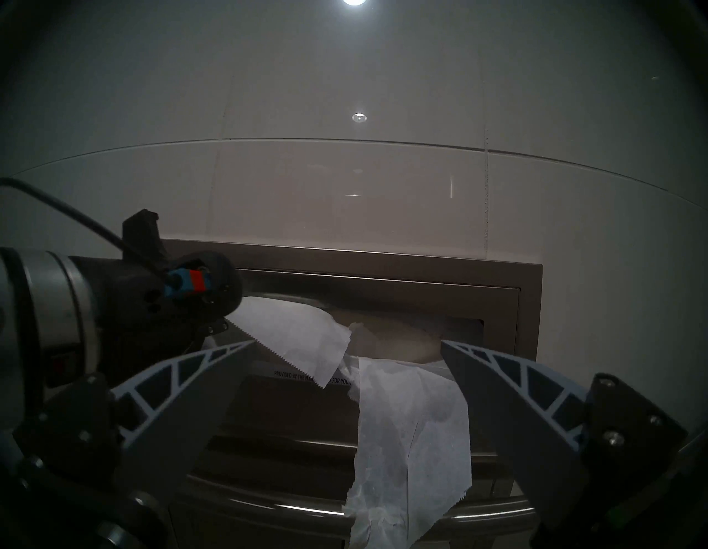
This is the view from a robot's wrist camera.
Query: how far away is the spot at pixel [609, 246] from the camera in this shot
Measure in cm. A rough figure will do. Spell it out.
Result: twenty-six centimetres
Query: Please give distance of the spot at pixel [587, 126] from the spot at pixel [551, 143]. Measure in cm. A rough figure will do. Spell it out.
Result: seven centimetres
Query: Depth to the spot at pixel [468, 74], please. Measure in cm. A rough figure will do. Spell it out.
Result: twenty-seven centimetres
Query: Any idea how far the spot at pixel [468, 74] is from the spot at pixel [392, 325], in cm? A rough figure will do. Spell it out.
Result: thirty centimetres
